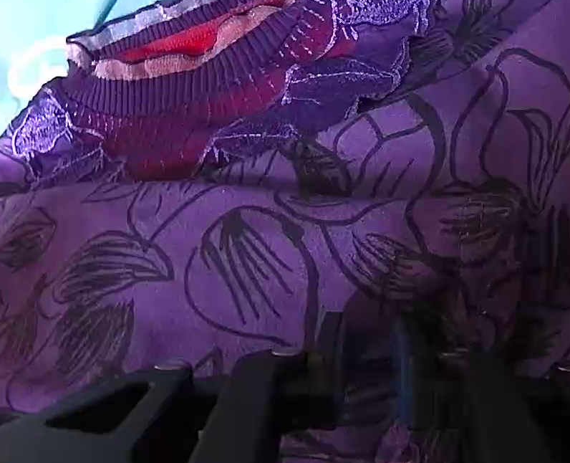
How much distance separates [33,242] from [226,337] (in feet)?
0.428

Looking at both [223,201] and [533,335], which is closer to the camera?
[533,335]

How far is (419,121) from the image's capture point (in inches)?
7.46

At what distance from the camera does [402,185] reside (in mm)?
188

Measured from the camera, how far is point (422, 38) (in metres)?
0.230

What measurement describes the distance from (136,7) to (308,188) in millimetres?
194

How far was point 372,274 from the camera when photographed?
16.0cm

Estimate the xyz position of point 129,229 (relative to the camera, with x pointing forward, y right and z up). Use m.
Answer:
(0.217, -0.065, 0.000)

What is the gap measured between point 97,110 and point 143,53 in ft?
0.146

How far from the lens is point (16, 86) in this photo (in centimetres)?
35.6

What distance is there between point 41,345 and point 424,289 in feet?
0.518

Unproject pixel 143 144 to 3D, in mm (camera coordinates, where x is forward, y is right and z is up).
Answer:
(279, -77, 46)

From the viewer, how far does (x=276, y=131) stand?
23.9cm

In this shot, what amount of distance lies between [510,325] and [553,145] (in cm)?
6.1

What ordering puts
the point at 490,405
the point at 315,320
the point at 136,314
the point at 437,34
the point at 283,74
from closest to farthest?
the point at 490,405 < the point at 315,320 < the point at 136,314 < the point at 437,34 < the point at 283,74

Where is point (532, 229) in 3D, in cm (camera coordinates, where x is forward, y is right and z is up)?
(15.0, 7.5, 0.0)

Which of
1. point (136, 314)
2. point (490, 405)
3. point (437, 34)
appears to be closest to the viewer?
point (490, 405)

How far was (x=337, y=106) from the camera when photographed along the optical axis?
9.04 inches

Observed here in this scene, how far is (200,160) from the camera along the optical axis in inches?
9.69

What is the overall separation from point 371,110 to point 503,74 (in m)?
0.053

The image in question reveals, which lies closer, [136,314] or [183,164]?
[136,314]

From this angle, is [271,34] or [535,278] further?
[271,34]

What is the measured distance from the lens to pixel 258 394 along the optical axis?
0.081 metres
